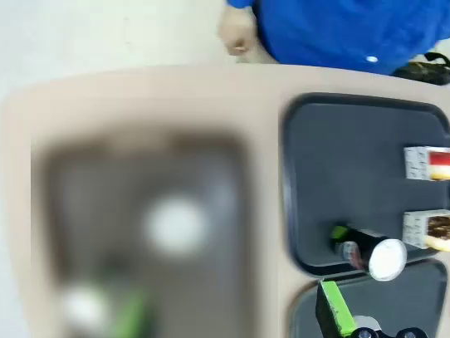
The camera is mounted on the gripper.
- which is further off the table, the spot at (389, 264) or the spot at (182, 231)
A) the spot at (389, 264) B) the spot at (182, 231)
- A)
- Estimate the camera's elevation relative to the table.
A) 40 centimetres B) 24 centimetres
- A)
